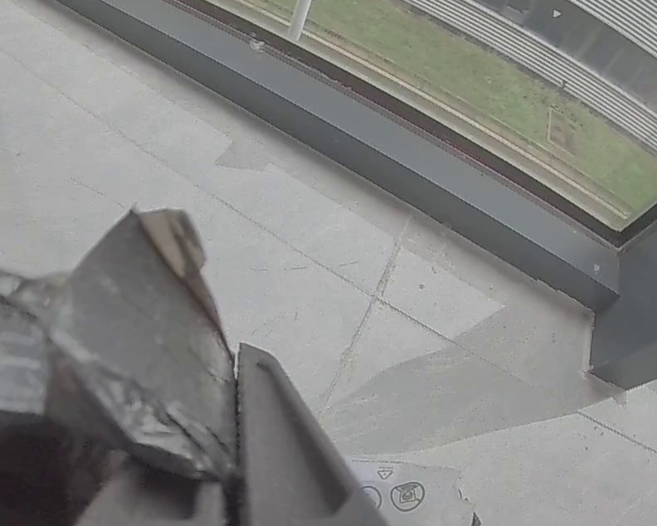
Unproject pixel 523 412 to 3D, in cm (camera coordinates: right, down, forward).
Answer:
(19.4, 15.4, 43.7)

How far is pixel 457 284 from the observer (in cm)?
47.4

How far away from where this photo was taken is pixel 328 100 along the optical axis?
0.461m

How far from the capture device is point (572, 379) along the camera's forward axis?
471mm

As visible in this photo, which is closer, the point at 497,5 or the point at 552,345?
the point at 497,5

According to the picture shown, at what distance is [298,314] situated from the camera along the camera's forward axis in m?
0.402

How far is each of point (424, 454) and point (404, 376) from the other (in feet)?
0.232

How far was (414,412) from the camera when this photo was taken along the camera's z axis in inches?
15.79

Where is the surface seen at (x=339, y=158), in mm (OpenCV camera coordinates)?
(15, -115, 481)

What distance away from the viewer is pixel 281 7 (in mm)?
440

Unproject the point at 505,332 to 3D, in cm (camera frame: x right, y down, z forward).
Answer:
(18.6, 7.8, 46.8)

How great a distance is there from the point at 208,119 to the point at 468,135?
0.984 ft

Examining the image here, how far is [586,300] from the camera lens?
50.7 centimetres

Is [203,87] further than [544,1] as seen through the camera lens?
Yes

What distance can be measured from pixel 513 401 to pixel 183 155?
1.373ft

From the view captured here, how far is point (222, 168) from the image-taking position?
1.427 feet

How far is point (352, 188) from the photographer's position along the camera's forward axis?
48.0cm

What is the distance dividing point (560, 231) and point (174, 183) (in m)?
0.431

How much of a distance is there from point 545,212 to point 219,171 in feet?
1.225

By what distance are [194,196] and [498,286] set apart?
34.2 centimetres
